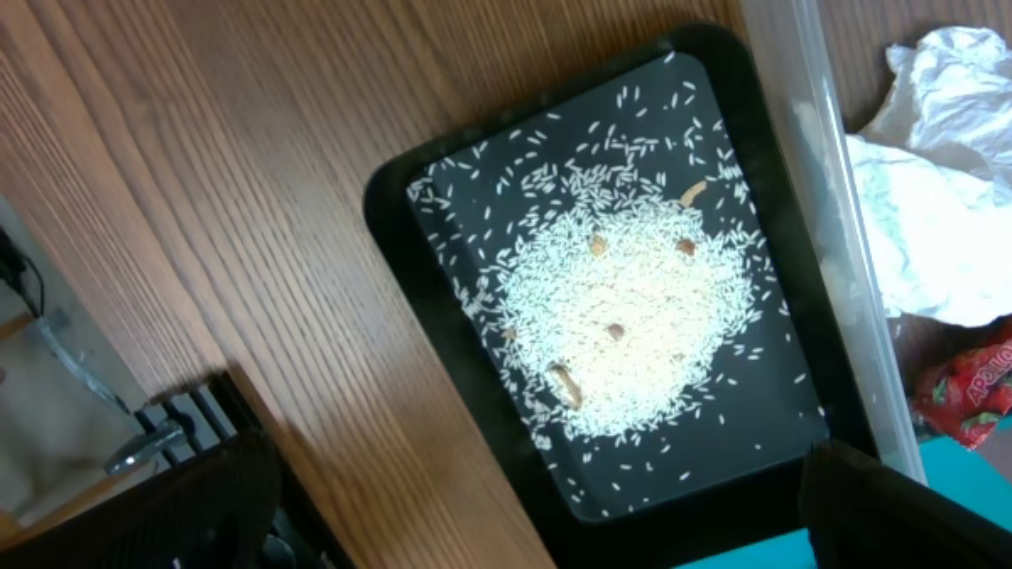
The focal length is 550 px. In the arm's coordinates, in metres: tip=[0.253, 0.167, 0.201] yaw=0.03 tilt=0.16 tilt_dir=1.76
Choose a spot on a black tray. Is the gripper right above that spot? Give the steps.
Black tray: pixel (438, 215)
Spot straight below the gripper: (551, 217)
Offset right in the image ≈ -0.061 m
Offset up in the image ≈ 0.000 m
Image right, in the arm's axes = (cos(yaw), sin(yaw)) = (cos(0.03), sin(0.03)) = (1.000, 0.030)
Image up, in the arm's axes = (-sin(yaw), cos(yaw)) = (-0.030, 1.000)
Move = offset right × image right + offset up × image up = -0.061 × (1.000, 0.030) + 0.000 × (-0.030, 1.000) = (-0.061, -0.002) m
Target = tip + move = (0.253, 0.167) + (-0.061, -0.002) = (0.192, 0.165) m
Length of the move = √((-0.061)² + (-0.002)²) = 0.061 m
Lined up (within 0.02 m)? 0.061 ≥ 0.02, so no
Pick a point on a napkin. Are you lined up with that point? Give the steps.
Napkin: pixel (963, 162)
Spot straight below the gripper: (551, 217)
Offset right in the image ≈ 0.171 m
Offset up in the image ≈ 0.038 m
Image right, in the arm's axes = (cos(yaw), sin(yaw)) = (cos(0.03), sin(0.03)) = (1.000, 0.030)
Image up, in the arm's axes = (-sin(yaw), cos(yaw)) = (-0.030, 1.000)
Move = offset right × image right + offset up × image up = 0.171 × (1.000, 0.030) + 0.038 × (-0.030, 1.000) = (0.170, 0.043) m
Target = tip + move = (0.253, 0.167) + (0.170, 0.043) = (0.423, 0.210) m
Length of the move = √(0.170² + 0.043²) = 0.175 m
Lined up (within 0.02 m)? 0.175 ≥ 0.02, so no
